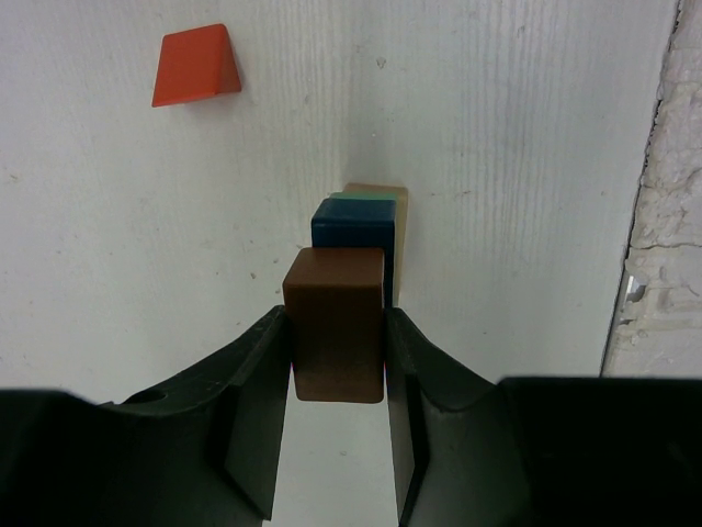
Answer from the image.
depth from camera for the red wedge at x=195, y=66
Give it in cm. approximately 17.2cm
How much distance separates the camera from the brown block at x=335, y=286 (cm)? approximately 12.5cm
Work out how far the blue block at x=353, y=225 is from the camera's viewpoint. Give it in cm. approximately 14.8cm
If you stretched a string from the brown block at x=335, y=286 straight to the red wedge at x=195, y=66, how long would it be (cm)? approximately 11.5cm
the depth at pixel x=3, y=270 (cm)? approximately 24.4cm
